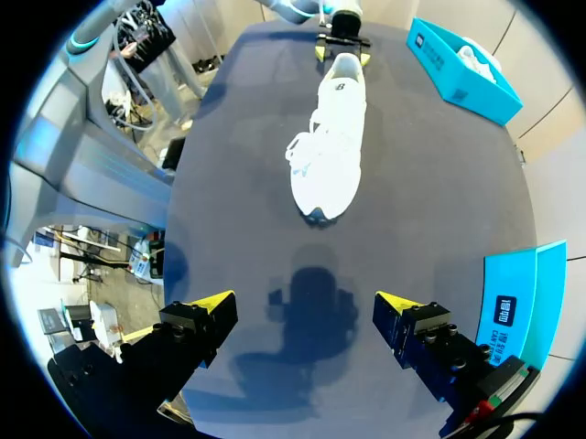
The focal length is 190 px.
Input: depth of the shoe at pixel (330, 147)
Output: I'd estimate 0.234 m.
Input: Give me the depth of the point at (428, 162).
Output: Somewhere near 0.304 m.
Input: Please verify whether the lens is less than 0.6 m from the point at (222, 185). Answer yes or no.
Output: Yes.
